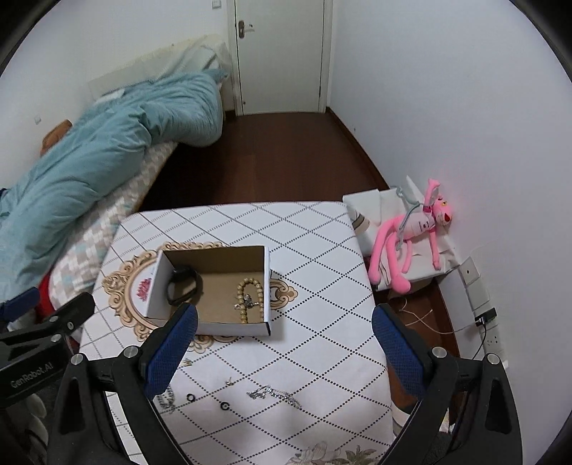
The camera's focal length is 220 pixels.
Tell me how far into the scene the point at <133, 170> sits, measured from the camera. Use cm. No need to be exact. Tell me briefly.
Roughly 55 cm from the viewpoint.
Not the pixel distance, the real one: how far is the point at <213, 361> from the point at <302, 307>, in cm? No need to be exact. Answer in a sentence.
That's roughly 17 cm.
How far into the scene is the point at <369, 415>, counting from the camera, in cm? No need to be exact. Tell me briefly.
Roughly 23 cm from the viewpoint.
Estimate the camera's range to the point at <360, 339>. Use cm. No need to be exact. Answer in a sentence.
It's roughly 31 cm from the lens.
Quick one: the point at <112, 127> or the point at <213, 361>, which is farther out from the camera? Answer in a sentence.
I'd go with the point at <112, 127>.
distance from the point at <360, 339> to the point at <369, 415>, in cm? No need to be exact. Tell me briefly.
Best guess: 13 cm.
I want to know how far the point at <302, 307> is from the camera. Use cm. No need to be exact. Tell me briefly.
35 cm.
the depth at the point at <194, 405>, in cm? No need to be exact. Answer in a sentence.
Its depth is about 24 cm.
